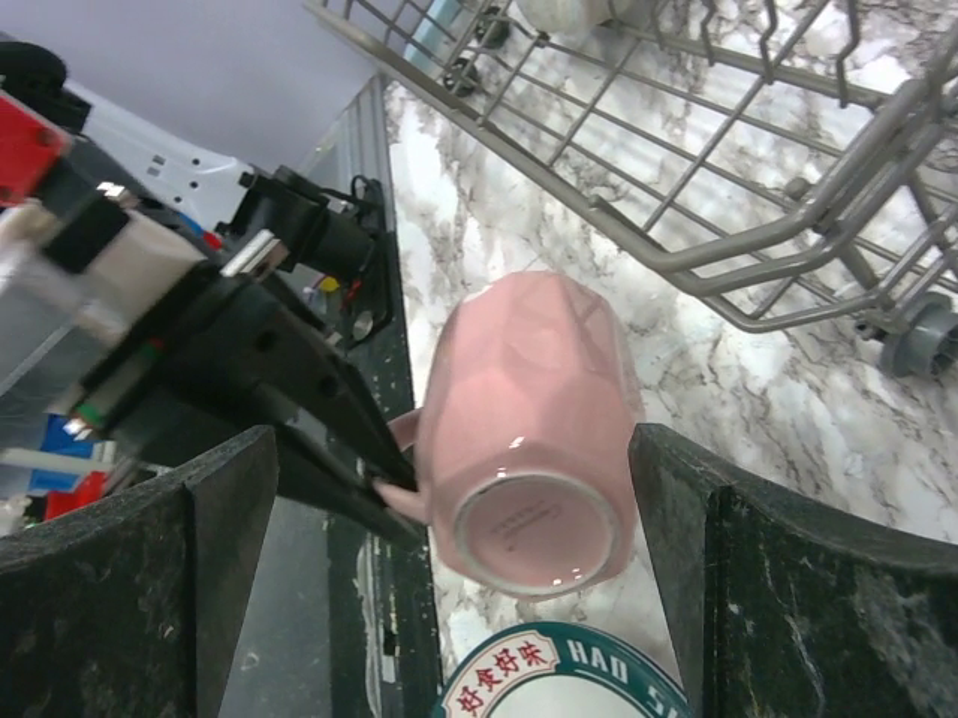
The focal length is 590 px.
How far must the end effector move forward until its tips are level with the handle? A rough figure will do.
15mm

Compared with the jaws, is the handle on the left or the right?
left

